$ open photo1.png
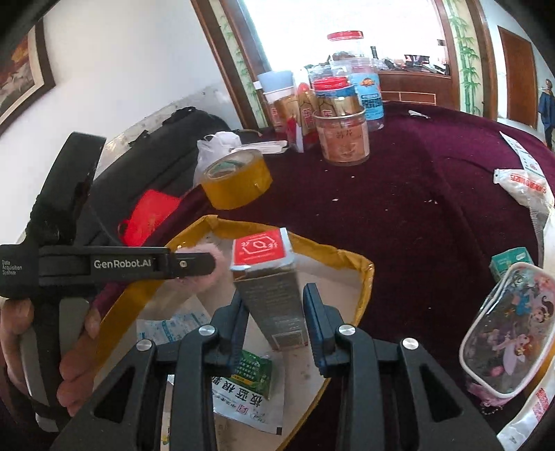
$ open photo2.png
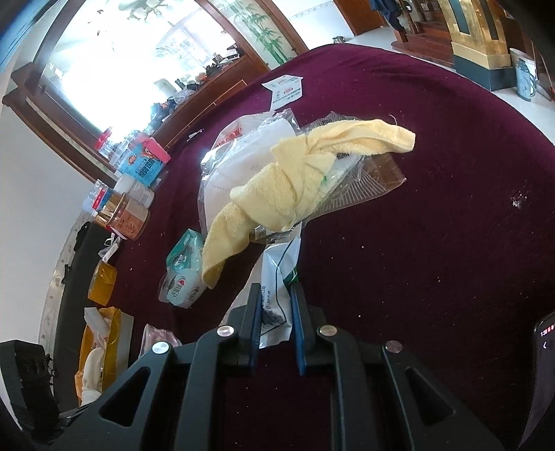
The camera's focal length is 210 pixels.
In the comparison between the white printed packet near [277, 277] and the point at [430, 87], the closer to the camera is the white printed packet near [277, 277].
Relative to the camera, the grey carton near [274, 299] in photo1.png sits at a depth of 0.096 m.
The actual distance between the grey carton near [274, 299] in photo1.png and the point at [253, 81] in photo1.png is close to 1.514 m.
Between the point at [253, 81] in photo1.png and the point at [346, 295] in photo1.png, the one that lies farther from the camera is the point at [253, 81] in photo1.png.
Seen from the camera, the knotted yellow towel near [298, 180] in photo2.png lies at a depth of 0.130 m.
